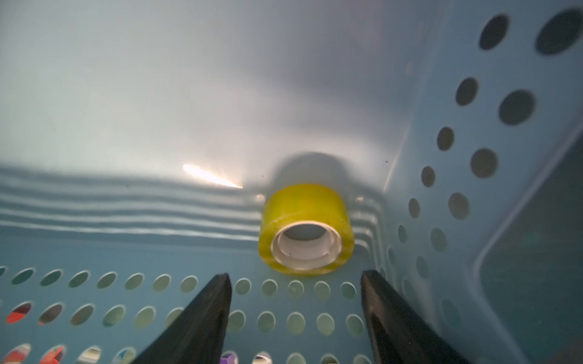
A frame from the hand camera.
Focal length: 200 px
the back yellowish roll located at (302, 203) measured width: 42 millimeters
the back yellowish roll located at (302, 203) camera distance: 91 millimeters
